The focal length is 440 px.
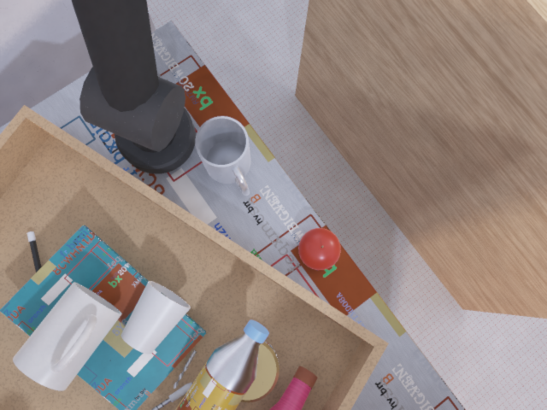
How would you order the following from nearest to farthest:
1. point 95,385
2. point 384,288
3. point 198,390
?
point 198,390 → point 95,385 → point 384,288

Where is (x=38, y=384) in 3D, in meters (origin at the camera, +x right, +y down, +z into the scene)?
(-0.332, 0.255, 0.620)

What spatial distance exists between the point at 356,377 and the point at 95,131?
1.746 feet

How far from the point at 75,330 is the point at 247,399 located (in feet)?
0.783

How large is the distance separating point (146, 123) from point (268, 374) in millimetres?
366

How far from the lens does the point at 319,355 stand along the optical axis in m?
0.633

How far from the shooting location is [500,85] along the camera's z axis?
2.130 feet

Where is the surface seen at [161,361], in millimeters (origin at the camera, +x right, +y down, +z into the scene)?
(-157, 219, 611)

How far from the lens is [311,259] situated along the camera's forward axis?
61.3cm

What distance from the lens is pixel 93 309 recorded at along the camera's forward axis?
52.7cm

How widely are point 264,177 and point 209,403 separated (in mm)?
329

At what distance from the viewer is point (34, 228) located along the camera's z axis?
661mm

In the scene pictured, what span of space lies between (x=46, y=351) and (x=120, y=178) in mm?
234

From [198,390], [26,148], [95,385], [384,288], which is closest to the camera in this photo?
[198,390]

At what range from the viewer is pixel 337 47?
3.323 feet

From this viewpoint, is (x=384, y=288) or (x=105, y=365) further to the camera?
(x=384, y=288)

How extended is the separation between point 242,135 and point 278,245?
17.4cm

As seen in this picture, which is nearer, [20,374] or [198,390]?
[198,390]

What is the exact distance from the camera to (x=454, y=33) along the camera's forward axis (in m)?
0.665

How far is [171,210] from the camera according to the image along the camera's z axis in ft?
1.957

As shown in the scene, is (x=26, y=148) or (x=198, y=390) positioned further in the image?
(x=26, y=148)

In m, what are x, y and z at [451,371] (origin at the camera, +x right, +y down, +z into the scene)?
(0.538, 0.505, 1.323)

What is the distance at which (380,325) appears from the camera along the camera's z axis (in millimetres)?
645
